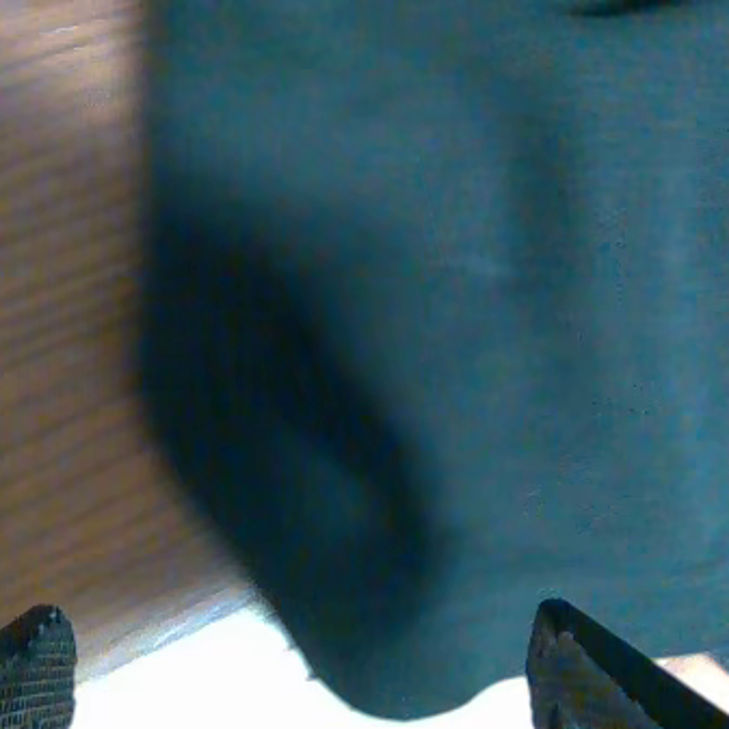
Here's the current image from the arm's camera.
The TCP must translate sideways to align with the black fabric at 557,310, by 5.2 cm right.
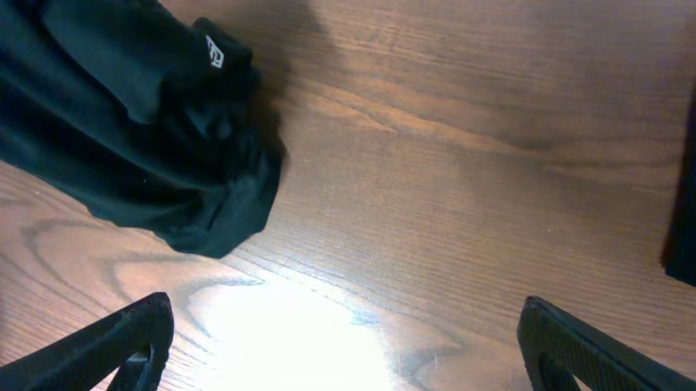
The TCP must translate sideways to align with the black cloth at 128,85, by 12.7 cm left.
